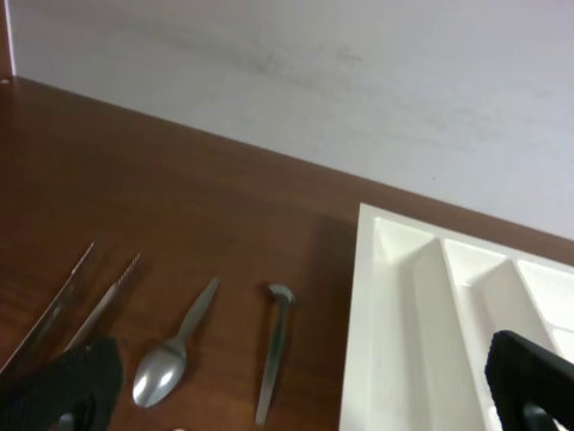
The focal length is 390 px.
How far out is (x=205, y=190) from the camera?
48.1cm

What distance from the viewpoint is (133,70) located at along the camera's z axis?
60.7 cm

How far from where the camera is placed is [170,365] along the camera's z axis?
26.2cm

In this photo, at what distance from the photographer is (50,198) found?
404 mm

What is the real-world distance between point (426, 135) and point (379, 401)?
16.12 inches

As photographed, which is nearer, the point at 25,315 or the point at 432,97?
the point at 25,315

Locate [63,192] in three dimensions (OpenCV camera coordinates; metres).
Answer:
(-0.233, -0.024, 0.417)

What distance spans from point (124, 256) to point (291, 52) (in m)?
0.37

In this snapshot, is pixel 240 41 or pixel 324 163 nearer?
pixel 240 41

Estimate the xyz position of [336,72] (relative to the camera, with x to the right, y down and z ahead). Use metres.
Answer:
(0.072, -0.205, 0.554)

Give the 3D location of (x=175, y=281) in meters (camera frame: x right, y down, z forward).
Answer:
(-0.097, 0.058, 0.344)

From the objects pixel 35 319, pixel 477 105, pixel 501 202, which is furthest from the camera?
pixel 501 202

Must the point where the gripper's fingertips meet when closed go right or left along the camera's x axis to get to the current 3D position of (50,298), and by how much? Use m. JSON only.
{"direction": "left", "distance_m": 0.183}

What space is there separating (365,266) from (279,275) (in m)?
0.09

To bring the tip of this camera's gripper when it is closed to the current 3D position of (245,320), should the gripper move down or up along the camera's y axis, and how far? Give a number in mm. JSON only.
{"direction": "down", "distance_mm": 53}

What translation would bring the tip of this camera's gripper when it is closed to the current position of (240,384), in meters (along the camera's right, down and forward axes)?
(-0.036, 0.085, 0.179)

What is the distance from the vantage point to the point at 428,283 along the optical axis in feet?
1.26

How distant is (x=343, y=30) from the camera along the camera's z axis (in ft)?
1.73

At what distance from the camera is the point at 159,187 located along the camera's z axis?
0.46 meters

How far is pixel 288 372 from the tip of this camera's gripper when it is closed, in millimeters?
212

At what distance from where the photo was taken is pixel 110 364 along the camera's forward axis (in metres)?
0.09

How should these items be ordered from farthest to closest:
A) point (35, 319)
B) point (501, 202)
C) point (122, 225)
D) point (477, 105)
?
point (501, 202)
point (477, 105)
point (122, 225)
point (35, 319)

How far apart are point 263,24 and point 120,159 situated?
268 mm

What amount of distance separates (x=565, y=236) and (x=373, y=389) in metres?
0.50

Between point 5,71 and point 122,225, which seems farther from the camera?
point 5,71

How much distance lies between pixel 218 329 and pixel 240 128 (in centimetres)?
38.4

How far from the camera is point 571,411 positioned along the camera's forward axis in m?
0.06
